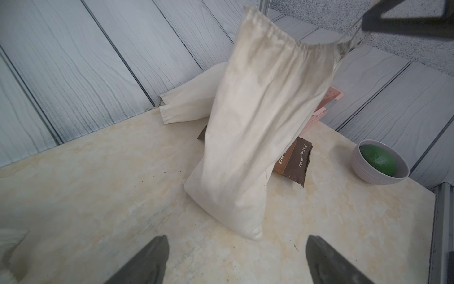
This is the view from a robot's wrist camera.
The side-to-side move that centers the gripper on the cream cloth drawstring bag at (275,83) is 0.050 meters to the right.
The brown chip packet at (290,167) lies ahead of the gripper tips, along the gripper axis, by 0.237 meters.
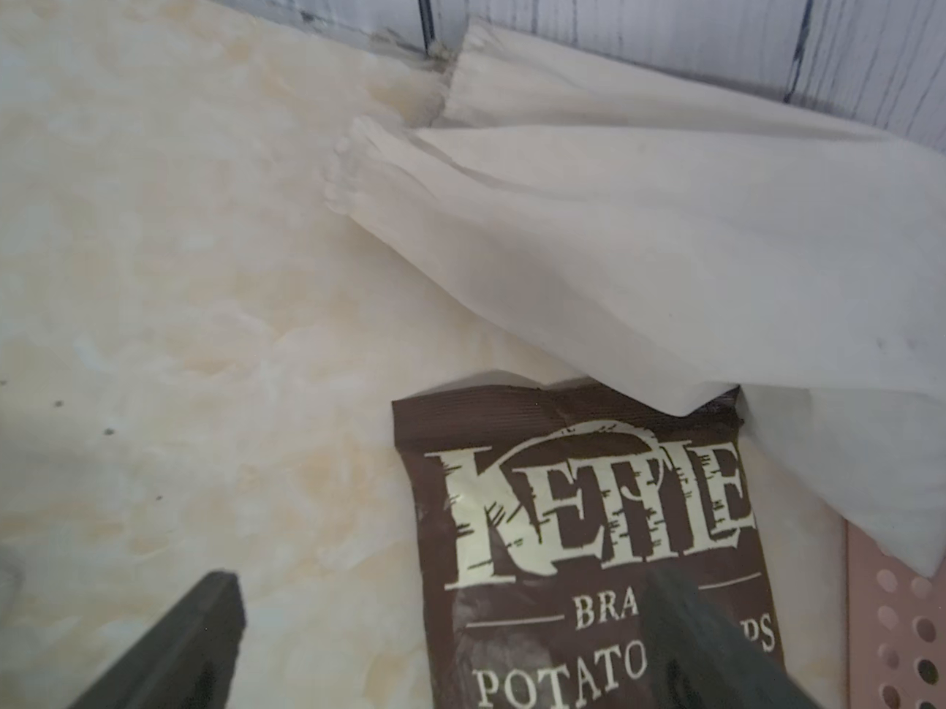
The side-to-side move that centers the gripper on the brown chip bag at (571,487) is 0.054 meters to the right.
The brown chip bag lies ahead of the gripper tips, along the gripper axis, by 0.091 meters.
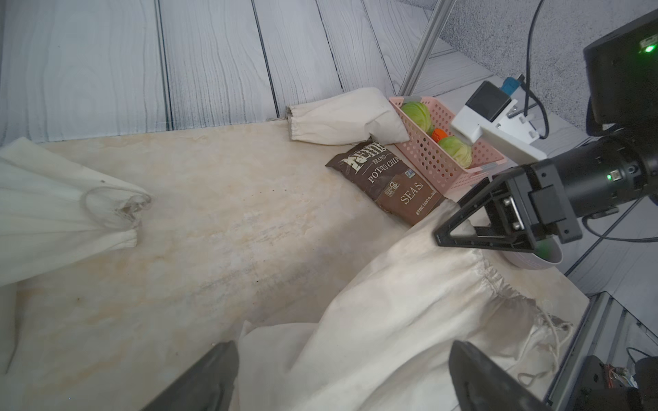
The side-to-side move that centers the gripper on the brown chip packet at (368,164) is 0.069 meters to the right.
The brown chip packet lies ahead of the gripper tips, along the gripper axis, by 0.417 meters.
